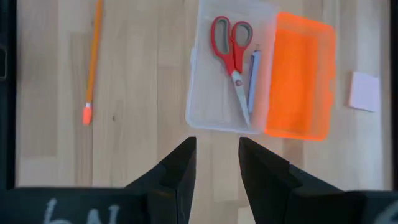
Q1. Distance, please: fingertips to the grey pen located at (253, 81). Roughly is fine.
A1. The fingertips are 11 in from the grey pen located at (253, 81).

